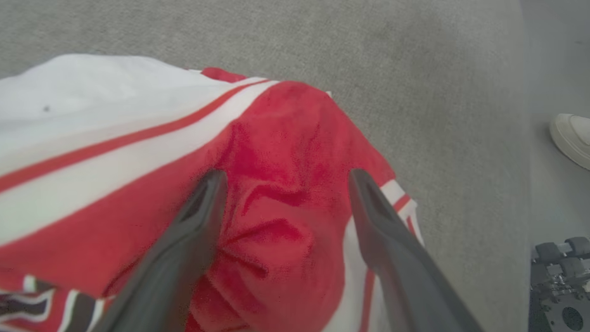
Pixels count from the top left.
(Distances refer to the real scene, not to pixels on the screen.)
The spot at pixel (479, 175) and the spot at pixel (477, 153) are 16 millimeters apart.
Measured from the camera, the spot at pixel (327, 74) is 193 millimeters away.
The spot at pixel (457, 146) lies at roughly 187 millimeters from the camera.
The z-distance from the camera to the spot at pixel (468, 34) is 250 millimeters.
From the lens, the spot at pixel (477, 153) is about 188 millimeters away.
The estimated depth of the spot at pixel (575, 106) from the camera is 723 millimeters.
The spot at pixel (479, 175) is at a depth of 180 millimeters.
